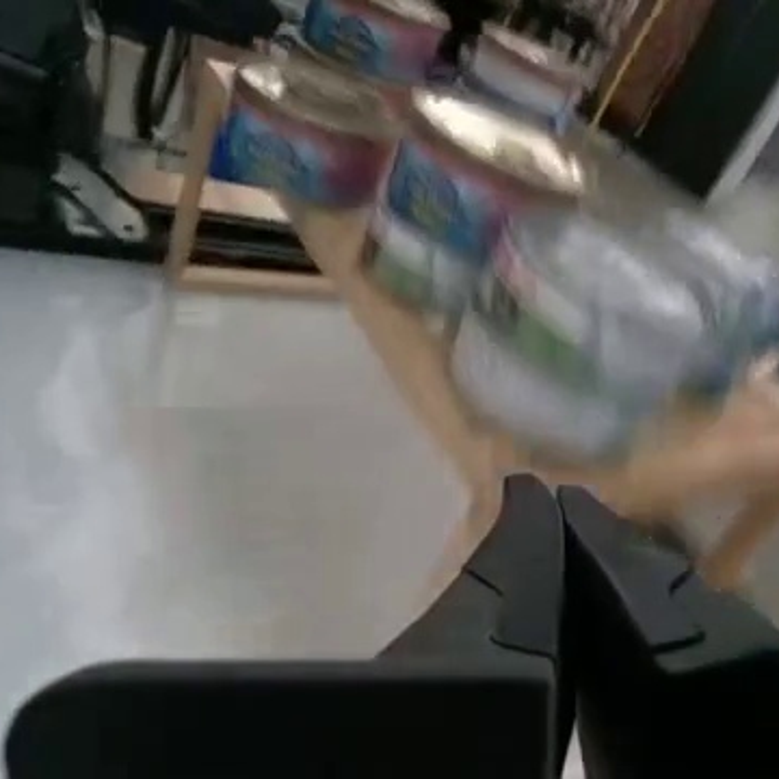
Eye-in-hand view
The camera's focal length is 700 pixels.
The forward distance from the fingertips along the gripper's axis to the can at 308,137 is 0.244 m.
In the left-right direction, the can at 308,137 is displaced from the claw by 0.094 m left.
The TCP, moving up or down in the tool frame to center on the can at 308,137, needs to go 0.052 m up.
